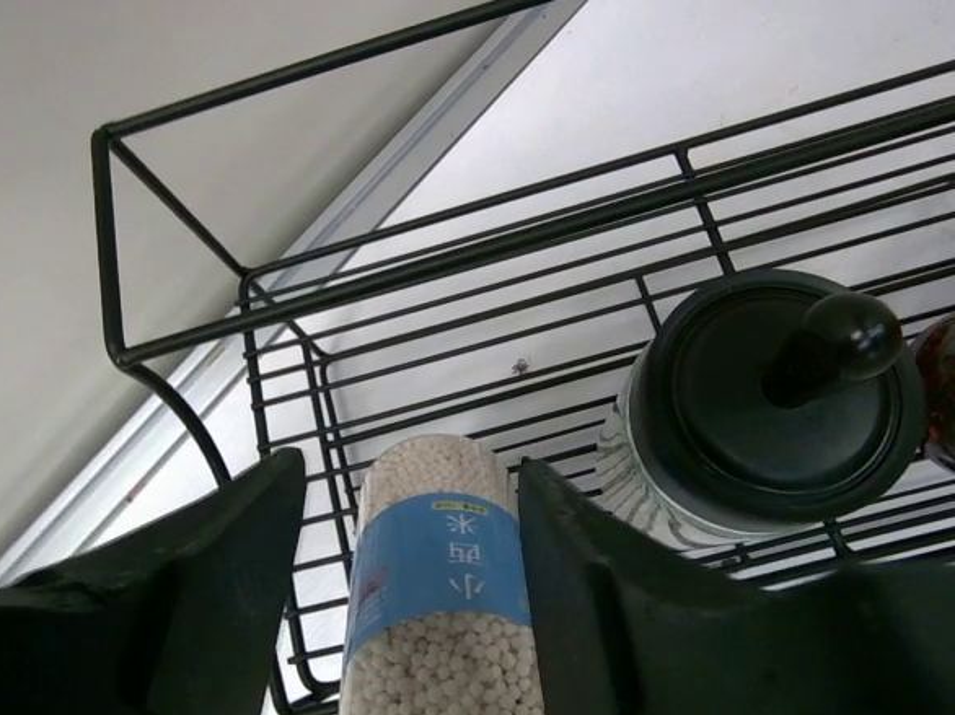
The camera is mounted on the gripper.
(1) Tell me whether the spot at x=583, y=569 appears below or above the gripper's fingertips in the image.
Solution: below
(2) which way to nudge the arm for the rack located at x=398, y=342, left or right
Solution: left
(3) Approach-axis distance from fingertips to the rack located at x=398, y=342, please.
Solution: 22.0 centimetres
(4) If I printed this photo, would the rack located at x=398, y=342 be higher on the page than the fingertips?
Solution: yes
